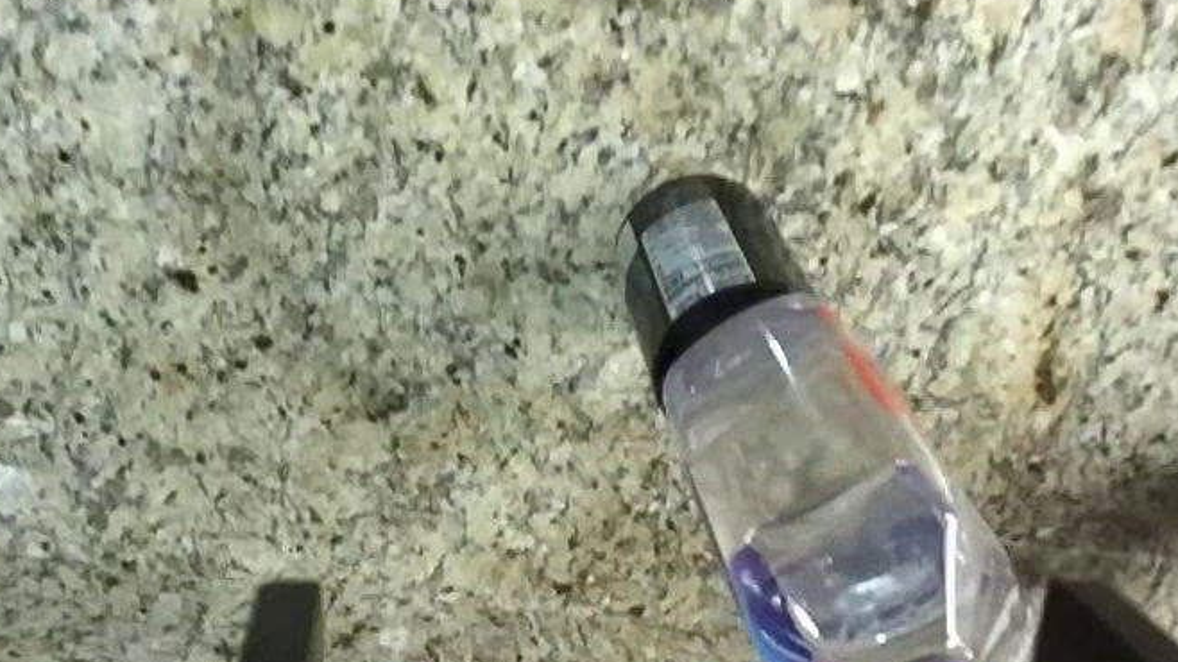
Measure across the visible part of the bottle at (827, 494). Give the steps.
True span ~ 6.0 cm
Endpoints: (724, 566), (916, 434)
Span in pixels = sqrt((916 - 724)**2 + (566 - 434)**2) = 233 px
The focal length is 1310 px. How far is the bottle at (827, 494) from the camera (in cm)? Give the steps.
Depth = focal length * true span / span in pixels = 1310 * 6.0 / 233 = 33.7 cm
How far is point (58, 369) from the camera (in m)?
0.566
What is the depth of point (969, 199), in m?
0.536
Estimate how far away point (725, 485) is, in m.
0.366
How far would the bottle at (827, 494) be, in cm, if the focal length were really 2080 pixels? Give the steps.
Depth = focal length * true span / span in pixels = 2080 * 6.0 / 233 = 53.6 cm
